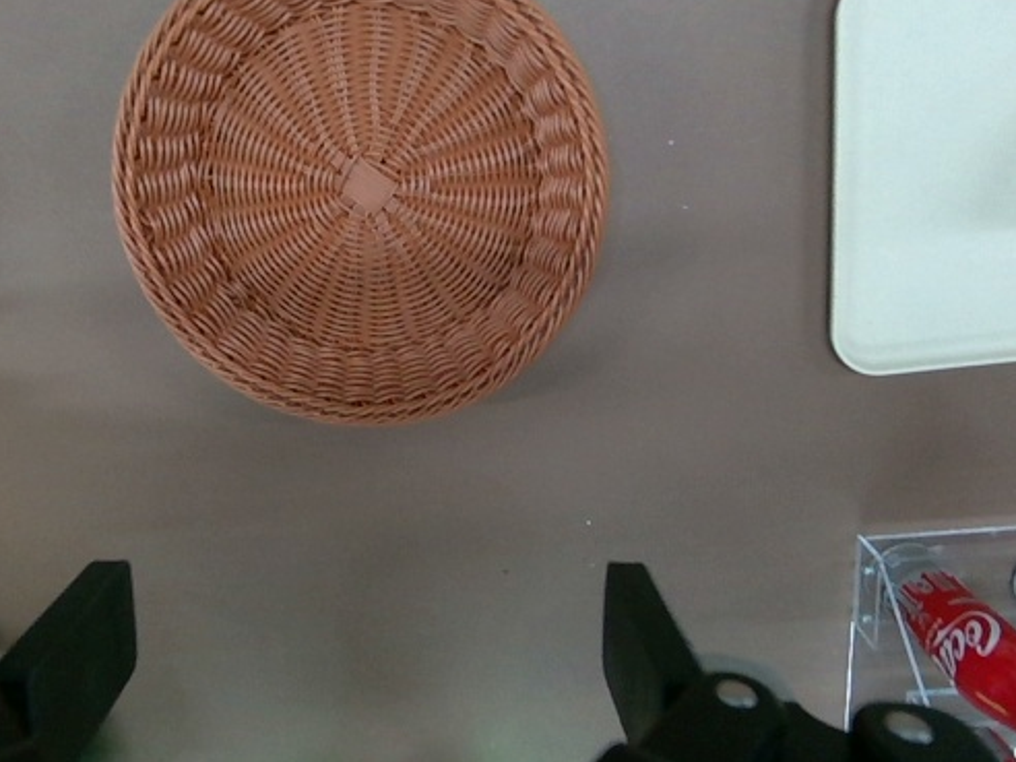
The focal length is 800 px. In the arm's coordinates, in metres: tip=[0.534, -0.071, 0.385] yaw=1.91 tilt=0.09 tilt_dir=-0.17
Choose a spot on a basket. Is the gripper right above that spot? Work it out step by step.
Basket: at (362, 172)
Going straight down, the gripper lands at: (437, 262)
Gap right in the image ≈ -0.047 m
Gap up in the image ≈ 0.059 m
Image right, in the arm's axes = (cos(yaw), sin(yaw)) = (cos(1.91), sin(1.91)) = (-0.333, 0.943)
Image up, in the arm's axes = (-sin(yaw), cos(yaw)) = (-0.943, -0.333)
Move = gap right · image right + gap up · image up = -0.047 · (-0.333, 0.943) + 0.059 · (-0.943, -0.333) = (-0.040, -0.064) m
New position = tip + move = (0.534, -0.071) + (-0.040, -0.064) = (0.494, -0.135) m
Length of the move = √((-0.040)² + (-0.064)²) = 0.075 m
Lined up (within 0.02 m)? 0.075 ≥ 0.02, so no
